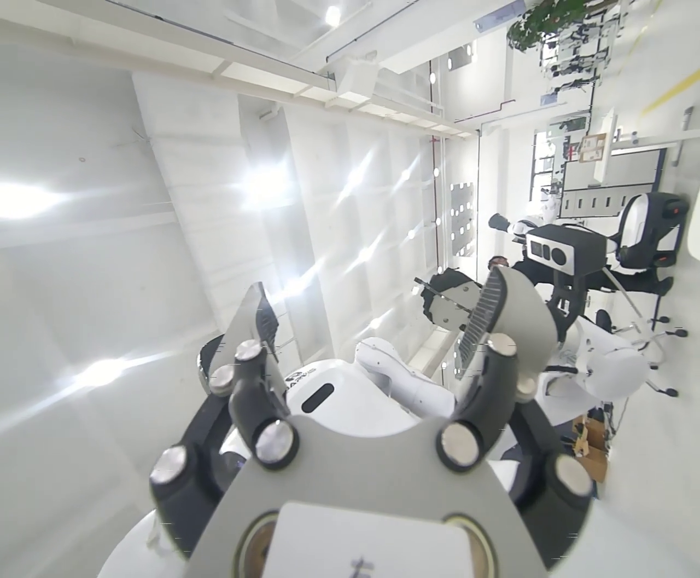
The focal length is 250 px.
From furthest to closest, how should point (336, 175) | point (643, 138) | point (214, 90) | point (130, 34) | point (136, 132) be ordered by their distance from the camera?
point (336, 175) → point (214, 90) → point (136, 132) → point (130, 34) → point (643, 138)

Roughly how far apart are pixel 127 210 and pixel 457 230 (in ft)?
25.253

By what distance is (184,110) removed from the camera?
3771 mm

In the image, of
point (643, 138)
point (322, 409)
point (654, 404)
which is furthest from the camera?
point (654, 404)

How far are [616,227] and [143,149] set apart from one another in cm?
665.7

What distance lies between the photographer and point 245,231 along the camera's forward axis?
178.22 inches

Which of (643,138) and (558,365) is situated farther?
(643,138)

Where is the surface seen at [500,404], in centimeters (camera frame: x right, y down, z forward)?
(3.7, 3.8, 6.9)

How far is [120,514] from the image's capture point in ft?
11.984

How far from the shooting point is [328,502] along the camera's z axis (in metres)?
0.048

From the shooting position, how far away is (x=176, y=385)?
4.043 m

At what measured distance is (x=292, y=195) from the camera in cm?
503.4

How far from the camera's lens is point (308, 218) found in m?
5.047

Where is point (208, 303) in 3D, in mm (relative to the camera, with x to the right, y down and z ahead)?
(-2884, 587, 4301)

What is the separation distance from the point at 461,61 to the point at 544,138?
2876 millimetres

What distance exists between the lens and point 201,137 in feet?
12.989

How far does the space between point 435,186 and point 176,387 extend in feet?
26.056

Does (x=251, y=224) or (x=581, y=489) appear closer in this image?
(x=581, y=489)

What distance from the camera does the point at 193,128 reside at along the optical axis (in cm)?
387.3

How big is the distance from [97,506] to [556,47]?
37.470ft

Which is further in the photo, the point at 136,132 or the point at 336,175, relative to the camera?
the point at 336,175

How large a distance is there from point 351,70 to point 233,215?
3.570 m

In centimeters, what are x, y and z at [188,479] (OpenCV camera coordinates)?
(-4.6, 5.3, 6.2)
